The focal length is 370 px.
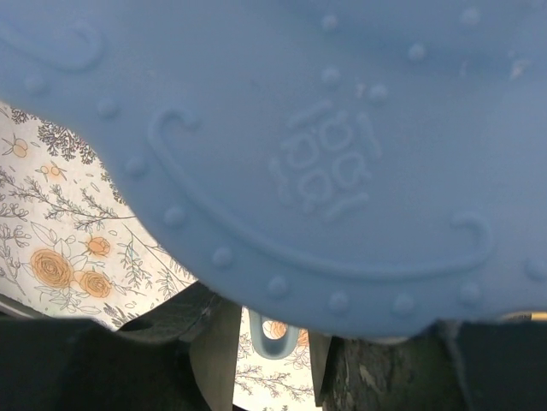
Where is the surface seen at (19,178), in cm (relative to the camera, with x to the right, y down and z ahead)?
(-20.0, -2.1, 29.0)

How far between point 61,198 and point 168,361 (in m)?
0.290

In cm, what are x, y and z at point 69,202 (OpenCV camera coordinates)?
(-16.1, -0.2, 29.1)

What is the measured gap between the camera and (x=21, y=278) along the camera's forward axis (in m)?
0.329

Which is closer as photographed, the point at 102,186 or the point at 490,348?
the point at 490,348

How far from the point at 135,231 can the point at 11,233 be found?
0.374ft

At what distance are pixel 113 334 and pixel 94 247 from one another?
0.296 metres

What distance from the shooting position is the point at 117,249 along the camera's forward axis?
0.988ft

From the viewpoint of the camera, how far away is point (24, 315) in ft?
1.136

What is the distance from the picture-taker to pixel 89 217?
293 millimetres

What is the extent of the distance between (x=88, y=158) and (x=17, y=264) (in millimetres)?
133

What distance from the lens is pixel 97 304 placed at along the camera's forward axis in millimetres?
326

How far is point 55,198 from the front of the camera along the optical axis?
292 millimetres

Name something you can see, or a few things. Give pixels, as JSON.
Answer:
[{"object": "blue tier", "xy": [320, 145]}]

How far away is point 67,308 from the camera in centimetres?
33.5

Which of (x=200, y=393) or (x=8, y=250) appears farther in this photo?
(x=8, y=250)

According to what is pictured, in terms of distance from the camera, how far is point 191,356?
0.057 metres

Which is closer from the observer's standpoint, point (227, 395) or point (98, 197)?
point (227, 395)
